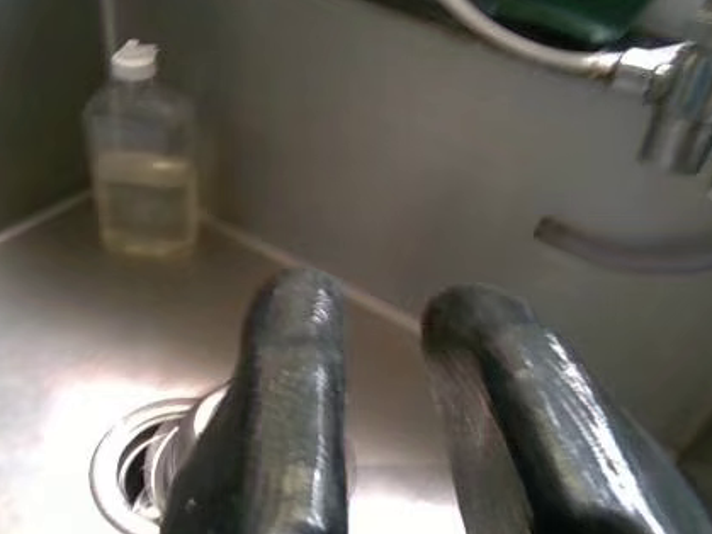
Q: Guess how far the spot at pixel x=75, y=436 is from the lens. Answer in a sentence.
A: The spot at pixel x=75, y=436 sits 15.7 in from the camera.
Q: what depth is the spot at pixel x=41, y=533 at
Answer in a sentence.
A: The camera is separated from the spot at pixel x=41, y=533 by 13.5 in.
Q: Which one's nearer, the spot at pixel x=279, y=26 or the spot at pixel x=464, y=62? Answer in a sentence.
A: The nearer to the camera, of the spot at pixel x=279, y=26 and the spot at pixel x=464, y=62, is the spot at pixel x=464, y=62.
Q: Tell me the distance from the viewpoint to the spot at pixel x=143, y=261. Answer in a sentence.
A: Measured from the camera, the spot at pixel x=143, y=261 is 21.2 in away.
